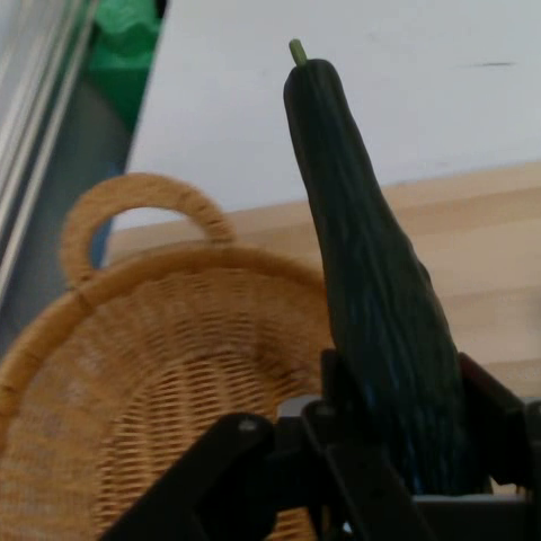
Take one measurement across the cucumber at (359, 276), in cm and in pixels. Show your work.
True size ~ 2.4 cm
Endpoints: (327, 289), (414, 255)
Apparent size = sqrt((414 - 327)**2 + (289 - 255)**2) = 93 px
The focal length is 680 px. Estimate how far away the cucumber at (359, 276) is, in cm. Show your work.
Depth = focal length * true size / apparent size = 680 * 2.4 / 93 = 17.5 cm
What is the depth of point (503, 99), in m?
0.531
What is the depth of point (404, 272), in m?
0.169
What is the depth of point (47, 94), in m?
0.720
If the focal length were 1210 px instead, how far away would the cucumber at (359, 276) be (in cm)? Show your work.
Depth = focal length * true size / apparent size = 1210 * 2.4 / 93 = 31.2 cm
